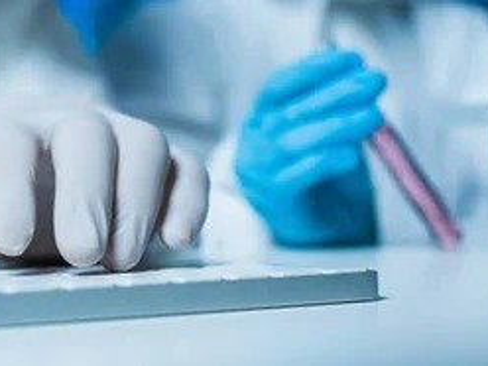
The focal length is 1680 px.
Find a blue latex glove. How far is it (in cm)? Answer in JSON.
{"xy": [313, 150], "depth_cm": 98.9}
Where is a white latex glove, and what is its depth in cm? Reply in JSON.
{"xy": [75, 189], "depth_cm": 69.2}
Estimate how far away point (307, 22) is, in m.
1.154
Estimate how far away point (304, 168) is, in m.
0.990
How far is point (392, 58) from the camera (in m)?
1.182
